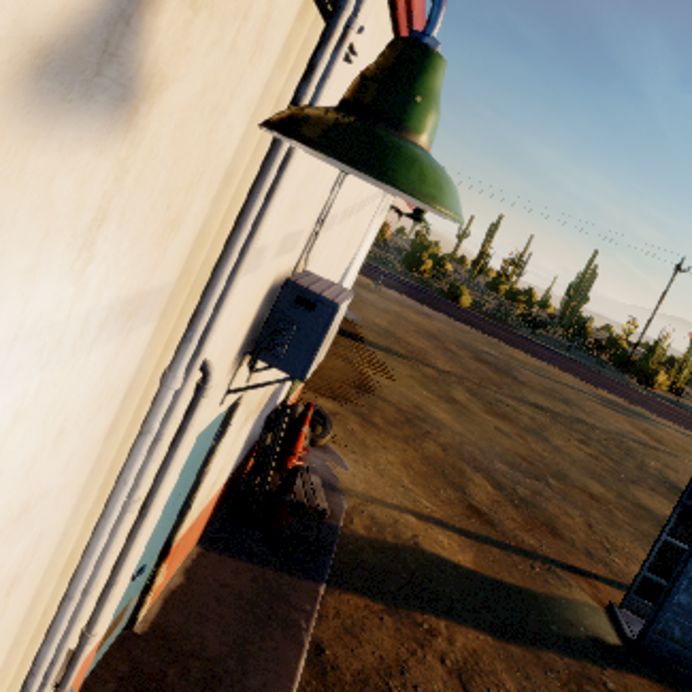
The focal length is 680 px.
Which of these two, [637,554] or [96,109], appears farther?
[637,554]

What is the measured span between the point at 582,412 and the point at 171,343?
80.4ft

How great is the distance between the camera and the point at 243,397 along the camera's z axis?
5.26 m

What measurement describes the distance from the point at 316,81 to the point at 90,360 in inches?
44.8

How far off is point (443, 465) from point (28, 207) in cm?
1247

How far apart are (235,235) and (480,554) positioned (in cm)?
896

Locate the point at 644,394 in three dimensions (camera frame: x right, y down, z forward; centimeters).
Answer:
(1681, 253, 3911)

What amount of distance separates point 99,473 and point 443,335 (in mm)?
25587

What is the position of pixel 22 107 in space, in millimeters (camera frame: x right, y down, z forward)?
(-521, -387, 1055)

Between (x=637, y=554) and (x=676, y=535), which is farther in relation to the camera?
(x=637, y=554)

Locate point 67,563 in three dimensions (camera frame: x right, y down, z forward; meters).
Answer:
(-1.08, 0.82, 2.73)

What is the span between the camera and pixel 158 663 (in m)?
5.53

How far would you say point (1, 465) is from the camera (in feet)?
5.54

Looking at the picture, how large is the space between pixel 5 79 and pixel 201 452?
4263 millimetres

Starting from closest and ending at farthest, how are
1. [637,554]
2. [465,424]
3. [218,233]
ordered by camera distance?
1. [218,233]
2. [637,554]
3. [465,424]

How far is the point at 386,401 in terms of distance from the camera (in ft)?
51.1

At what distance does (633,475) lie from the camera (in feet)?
64.1

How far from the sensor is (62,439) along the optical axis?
6.57ft

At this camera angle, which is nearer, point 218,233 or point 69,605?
point 218,233

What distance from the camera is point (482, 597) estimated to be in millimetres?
9014

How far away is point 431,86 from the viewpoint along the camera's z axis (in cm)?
126

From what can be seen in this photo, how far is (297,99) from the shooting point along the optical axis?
7.17ft

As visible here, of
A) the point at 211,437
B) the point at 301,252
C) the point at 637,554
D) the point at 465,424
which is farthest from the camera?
the point at 465,424
